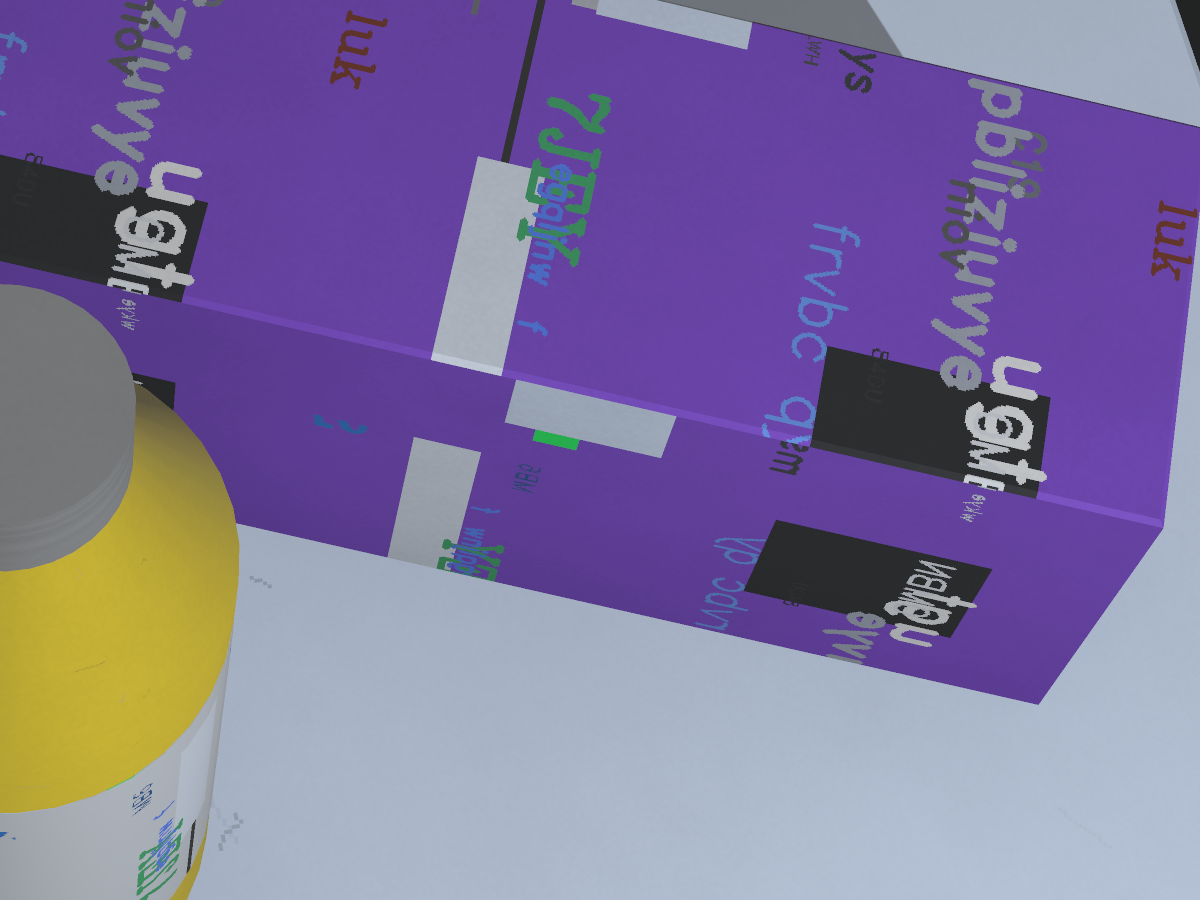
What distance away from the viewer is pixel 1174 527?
552 millimetres

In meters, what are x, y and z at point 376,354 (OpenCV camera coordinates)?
(-0.031, -0.013, 0.470)

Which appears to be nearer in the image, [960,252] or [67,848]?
[67,848]

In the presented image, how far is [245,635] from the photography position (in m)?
0.520

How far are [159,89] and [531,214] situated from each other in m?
0.055

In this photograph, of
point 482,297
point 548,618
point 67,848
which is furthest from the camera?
point 548,618

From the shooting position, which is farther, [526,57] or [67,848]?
[526,57]

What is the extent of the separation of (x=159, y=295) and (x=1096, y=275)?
0.134 metres

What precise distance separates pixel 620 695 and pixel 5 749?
143 millimetres

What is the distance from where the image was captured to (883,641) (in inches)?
20.59

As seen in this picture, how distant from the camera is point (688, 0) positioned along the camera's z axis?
583 millimetres

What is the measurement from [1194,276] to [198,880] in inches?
7.80

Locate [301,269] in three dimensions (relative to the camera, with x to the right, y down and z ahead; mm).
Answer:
(-41, -25, 471)

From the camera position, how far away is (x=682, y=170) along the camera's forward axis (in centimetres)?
48.7

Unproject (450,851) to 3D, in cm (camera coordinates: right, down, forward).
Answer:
(-2.2, 6.0, 51.0)

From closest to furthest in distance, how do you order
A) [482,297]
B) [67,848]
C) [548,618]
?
[67,848], [482,297], [548,618]

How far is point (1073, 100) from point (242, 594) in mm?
147

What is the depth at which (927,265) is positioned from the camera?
0.486 metres

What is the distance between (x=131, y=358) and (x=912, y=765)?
138 mm

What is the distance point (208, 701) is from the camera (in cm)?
42.8

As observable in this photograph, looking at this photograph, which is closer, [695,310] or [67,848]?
[67,848]

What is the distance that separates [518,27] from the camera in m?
0.493

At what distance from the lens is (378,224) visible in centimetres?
47.6
